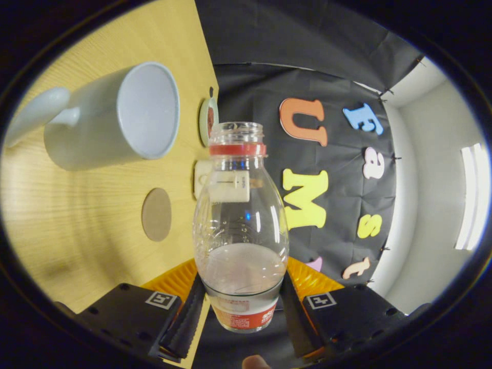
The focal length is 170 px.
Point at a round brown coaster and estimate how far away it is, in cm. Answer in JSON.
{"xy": [156, 214], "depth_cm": 28.0}
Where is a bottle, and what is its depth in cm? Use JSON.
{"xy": [241, 226], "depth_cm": 8.7}
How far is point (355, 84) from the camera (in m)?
0.84
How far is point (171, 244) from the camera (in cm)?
33.0
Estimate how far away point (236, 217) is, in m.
0.09
